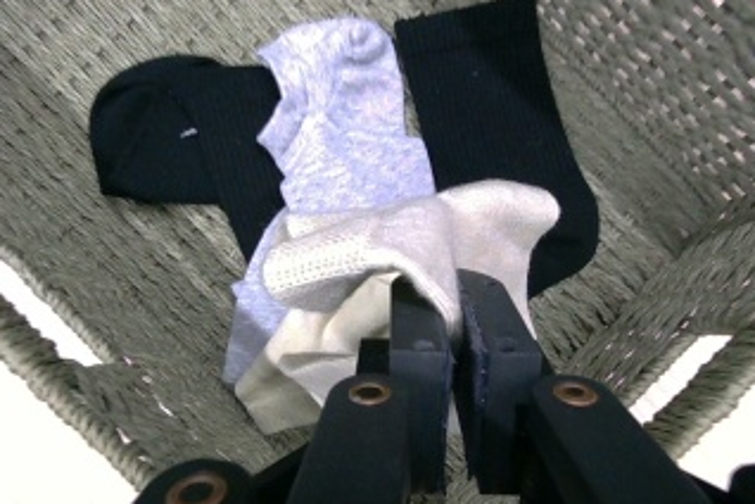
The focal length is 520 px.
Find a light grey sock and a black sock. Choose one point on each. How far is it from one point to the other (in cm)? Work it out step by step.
Light grey sock: pixel (354, 167), depth ≈ 24.7 cm
Black sock: pixel (184, 108), depth ≈ 25.0 cm
Difference across the image ≈ 8.9 cm
Depth difference = 25.0 - 24.7 = 0.3 cm
Distance = √(difference across the image² + depth difference²) = √(8.9² + 0.3²) = 8.9 cm
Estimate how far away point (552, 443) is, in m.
0.066
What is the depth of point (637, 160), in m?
0.274
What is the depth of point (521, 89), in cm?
26.7
